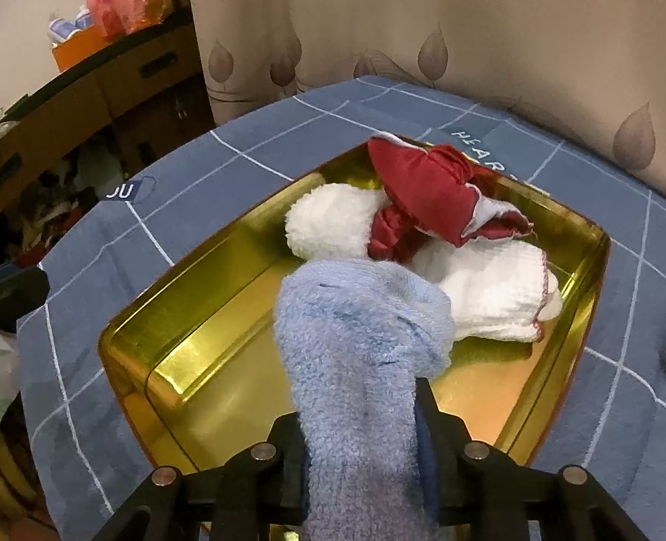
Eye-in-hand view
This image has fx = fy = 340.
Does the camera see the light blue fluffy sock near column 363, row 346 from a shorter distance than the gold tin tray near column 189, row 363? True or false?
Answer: true
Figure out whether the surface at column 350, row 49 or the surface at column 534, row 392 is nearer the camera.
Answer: surface at column 534, row 392
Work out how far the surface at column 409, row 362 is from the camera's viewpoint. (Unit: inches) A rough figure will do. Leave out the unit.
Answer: 4
